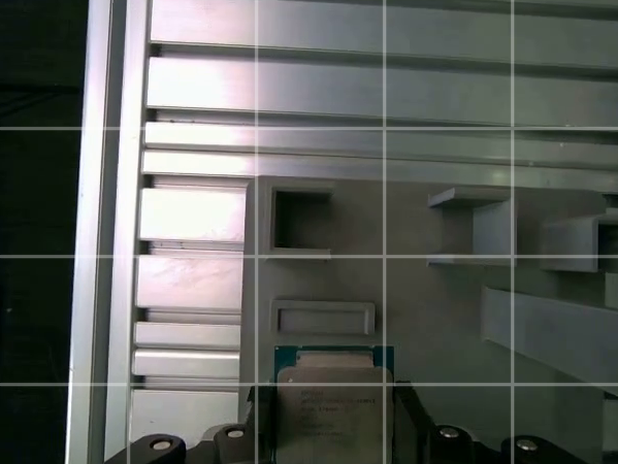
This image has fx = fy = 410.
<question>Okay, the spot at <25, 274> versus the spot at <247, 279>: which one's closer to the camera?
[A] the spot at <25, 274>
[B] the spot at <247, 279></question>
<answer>[B] the spot at <247, 279></answer>
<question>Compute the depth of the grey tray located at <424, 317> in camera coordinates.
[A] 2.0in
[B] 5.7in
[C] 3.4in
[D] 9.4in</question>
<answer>[D] 9.4in</answer>
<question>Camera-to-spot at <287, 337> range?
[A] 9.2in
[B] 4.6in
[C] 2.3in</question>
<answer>[A] 9.2in</answer>
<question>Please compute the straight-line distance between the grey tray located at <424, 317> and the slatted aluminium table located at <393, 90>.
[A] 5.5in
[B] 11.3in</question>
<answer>[A] 5.5in</answer>
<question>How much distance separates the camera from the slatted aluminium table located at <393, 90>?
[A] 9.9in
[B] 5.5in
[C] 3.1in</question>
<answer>[A] 9.9in</answer>
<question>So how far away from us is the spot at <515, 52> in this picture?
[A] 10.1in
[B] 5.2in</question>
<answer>[A] 10.1in</answer>
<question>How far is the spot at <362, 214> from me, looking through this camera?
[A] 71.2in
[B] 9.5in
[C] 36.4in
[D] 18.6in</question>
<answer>[B] 9.5in</answer>
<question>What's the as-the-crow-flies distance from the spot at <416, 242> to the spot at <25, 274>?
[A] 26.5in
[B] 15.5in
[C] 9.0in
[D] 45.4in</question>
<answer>[D] 45.4in</answer>
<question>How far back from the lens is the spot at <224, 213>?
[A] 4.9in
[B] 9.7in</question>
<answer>[B] 9.7in</answer>
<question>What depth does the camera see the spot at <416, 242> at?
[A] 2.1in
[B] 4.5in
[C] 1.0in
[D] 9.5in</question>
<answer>[D] 9.5in</answer>
